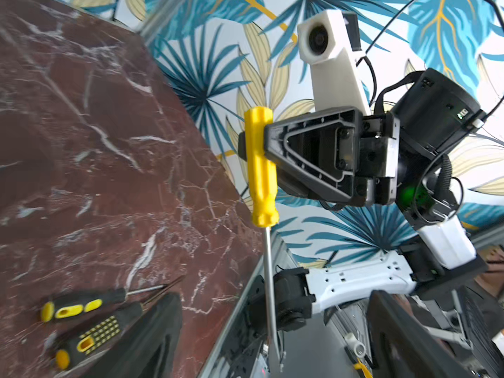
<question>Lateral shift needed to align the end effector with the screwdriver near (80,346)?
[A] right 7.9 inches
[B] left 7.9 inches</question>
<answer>[B] left 7.9 inches</answer>
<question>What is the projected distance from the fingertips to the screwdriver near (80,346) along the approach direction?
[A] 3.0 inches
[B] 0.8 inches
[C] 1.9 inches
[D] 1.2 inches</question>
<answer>[A] 3.0 inches</answer>
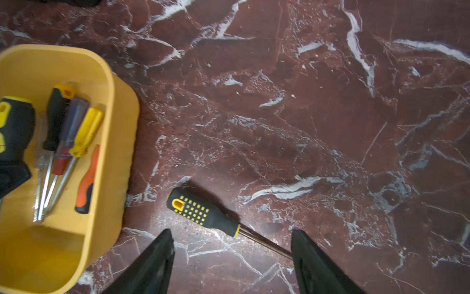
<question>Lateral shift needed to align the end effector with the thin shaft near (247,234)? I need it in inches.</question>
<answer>Right 0.8 inches</answer>
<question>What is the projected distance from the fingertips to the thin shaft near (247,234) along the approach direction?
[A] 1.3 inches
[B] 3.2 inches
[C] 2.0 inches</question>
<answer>[B] 3.2 inches</answer>
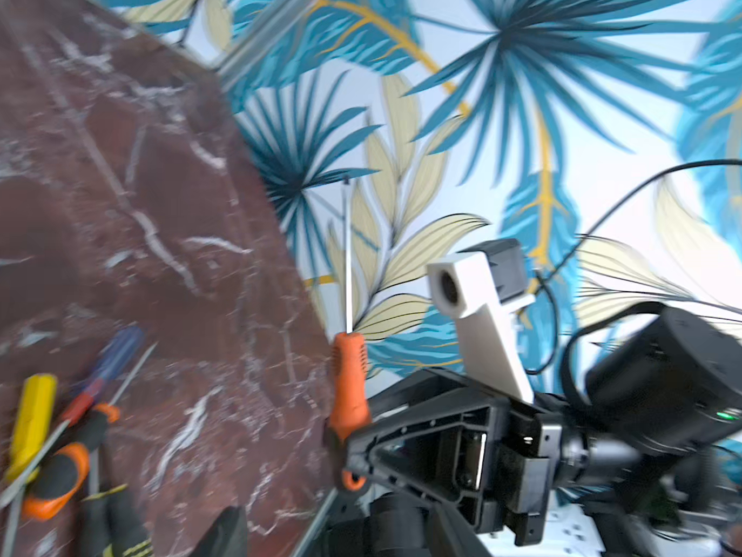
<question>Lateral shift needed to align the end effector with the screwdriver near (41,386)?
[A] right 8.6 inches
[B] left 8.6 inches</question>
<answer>[B] left 8.6 inches</answer>
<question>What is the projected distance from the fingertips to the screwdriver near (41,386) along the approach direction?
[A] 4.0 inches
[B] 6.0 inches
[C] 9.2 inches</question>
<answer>[B] 6.0 inches</answer>
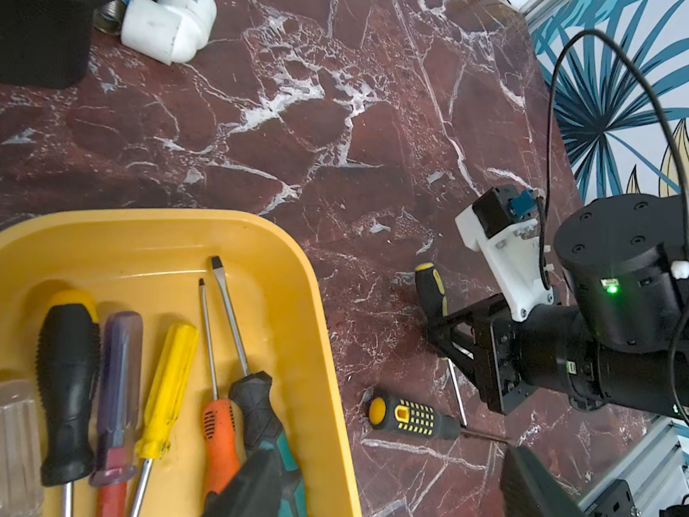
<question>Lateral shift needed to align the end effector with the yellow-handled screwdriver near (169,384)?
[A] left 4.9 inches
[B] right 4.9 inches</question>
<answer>[A] left 4.9 inches</answer>
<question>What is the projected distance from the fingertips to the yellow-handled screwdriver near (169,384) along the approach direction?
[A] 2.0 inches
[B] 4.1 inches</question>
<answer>[B] 4.1 inches</answer>
